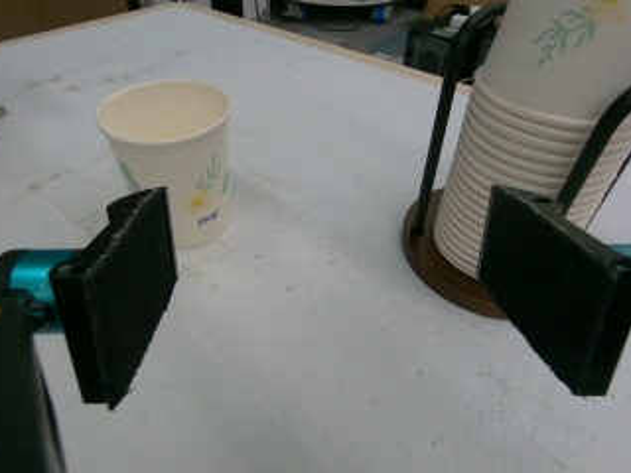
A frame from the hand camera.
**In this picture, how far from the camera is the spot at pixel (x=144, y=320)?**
88 millimeters.

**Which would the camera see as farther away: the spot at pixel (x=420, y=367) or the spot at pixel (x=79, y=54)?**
The spot at pixel (x=79, y=54).

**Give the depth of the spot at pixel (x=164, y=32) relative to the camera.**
559 millimeters.

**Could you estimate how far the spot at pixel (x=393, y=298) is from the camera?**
239 millimeters.

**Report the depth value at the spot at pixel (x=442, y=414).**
192 millimeters.

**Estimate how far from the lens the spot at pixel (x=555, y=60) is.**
164 millimeters.

